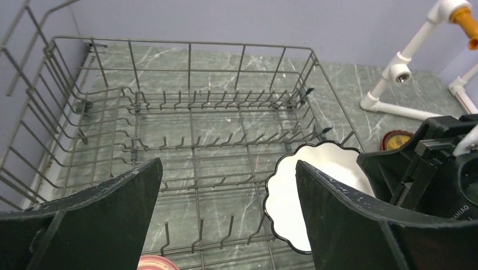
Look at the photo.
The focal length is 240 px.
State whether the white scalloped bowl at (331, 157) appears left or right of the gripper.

right

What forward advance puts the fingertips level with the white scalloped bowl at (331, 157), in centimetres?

9.8cm

